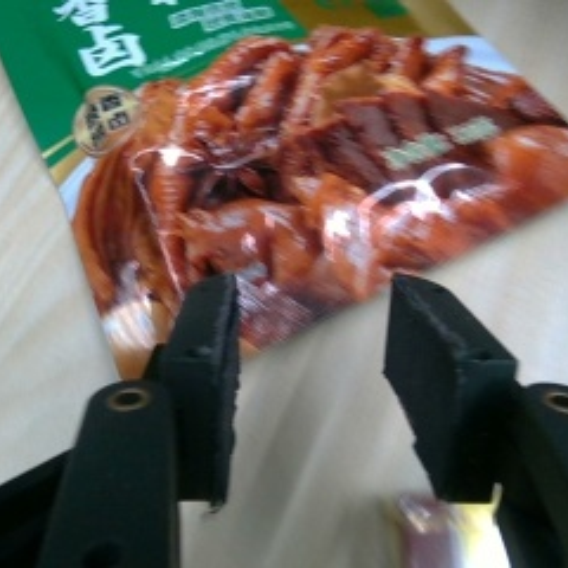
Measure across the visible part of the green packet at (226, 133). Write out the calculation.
True size ≈ 15.8 cm
Endpoints: (62, 197), (479, 35)
Size in the image = √((479 − 62)² + (197 − 35)²) = 447 px
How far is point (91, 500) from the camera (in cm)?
5.3
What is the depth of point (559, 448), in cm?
6.0
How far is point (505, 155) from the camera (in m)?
0.163
